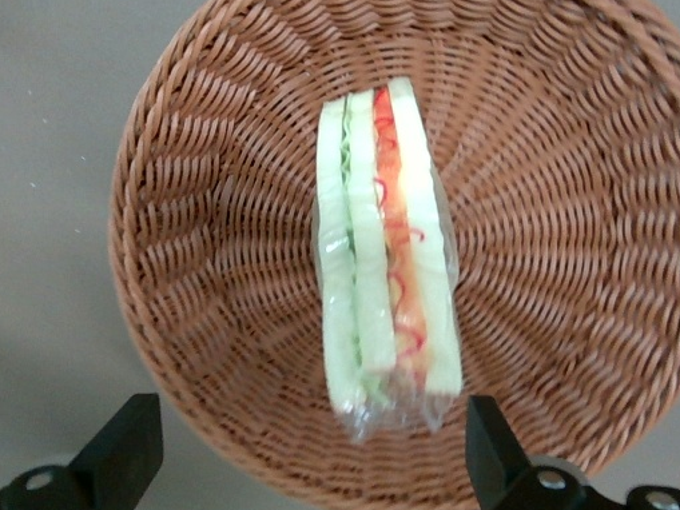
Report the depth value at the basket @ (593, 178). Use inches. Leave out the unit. 10.4
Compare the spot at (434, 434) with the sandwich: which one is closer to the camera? sandwich
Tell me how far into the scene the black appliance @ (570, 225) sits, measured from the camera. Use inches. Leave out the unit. not visible
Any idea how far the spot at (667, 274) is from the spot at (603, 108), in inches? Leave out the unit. 3.4
